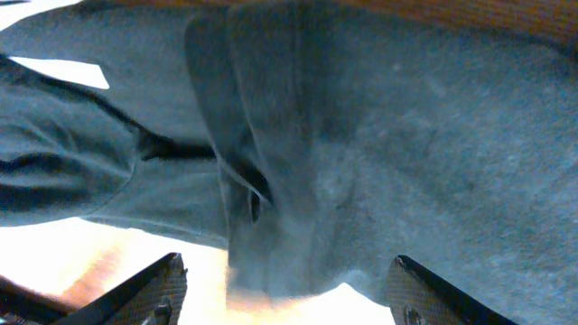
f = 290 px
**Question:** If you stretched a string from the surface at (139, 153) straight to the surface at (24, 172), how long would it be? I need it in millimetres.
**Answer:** About 94 mm, straight-line.

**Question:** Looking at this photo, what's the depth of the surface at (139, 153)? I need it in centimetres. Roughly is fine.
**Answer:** 18 cm from the camera.

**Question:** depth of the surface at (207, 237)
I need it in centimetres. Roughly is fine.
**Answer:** Around 20 cm.

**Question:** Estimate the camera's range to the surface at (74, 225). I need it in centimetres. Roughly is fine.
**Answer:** Roughly 26 cm from the viewpoint.

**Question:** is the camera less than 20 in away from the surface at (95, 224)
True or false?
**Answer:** True

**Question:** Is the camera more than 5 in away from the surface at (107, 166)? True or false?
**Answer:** True

